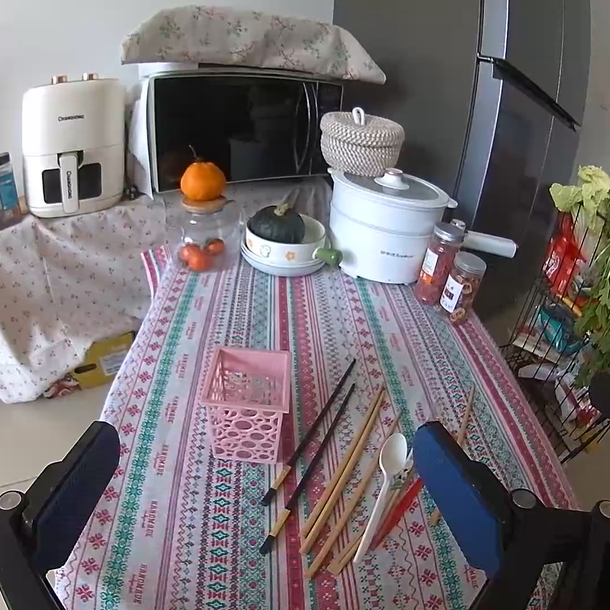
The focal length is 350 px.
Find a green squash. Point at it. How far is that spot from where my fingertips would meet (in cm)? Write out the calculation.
Where the fingertips would meet: pixel (268, 415), depth ~ 13.1 cm
Green squash: pixel (280, 225), depth ~ 61.8 cm
Forward = object depth - fingertip depth = 61.8 - 13.1 = 48.7 cm
Right of the fingertips ~ 2.1 cm
Down from the fingertips ~ -21.2 cm
Distance = sqrt(forward**2 + right**2 + down**2) = sqrt(48.7**2 + 2.1**2 + (-21.2)**2) = 53.2 cm
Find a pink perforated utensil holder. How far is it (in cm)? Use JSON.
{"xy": [249, 385], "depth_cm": 37.7}
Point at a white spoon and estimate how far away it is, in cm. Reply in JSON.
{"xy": [392, 460], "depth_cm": 35.8}
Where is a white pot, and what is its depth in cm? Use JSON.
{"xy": [382, 219], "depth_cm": 56.8}
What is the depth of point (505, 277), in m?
1.022
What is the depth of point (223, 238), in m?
0.710
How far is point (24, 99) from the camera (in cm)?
48.1
